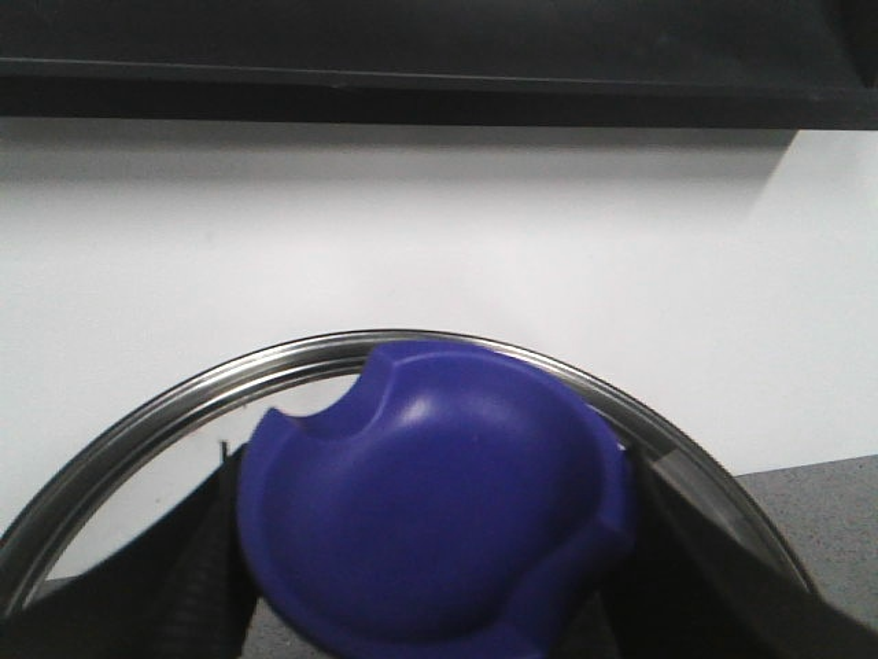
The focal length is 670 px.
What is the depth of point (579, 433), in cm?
11.0
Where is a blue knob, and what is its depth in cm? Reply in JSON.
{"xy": [434, 518], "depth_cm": 10.6}
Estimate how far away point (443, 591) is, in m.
0.098
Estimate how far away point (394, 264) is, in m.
0.398
